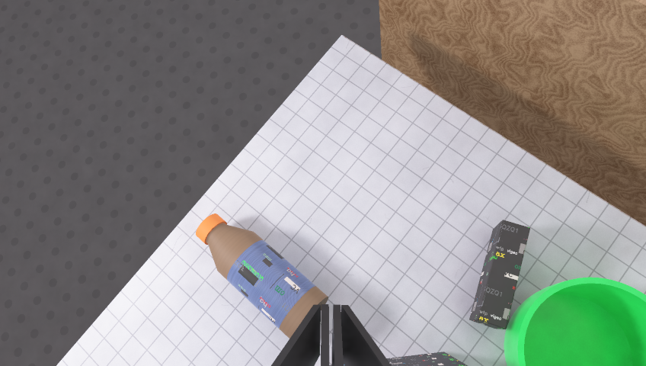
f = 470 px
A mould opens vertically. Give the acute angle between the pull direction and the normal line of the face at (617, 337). 0°
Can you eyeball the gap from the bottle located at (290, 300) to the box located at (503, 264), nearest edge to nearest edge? 132 millimeters
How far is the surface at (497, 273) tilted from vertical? 90°
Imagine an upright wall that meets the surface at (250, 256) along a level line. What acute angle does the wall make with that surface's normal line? 18°
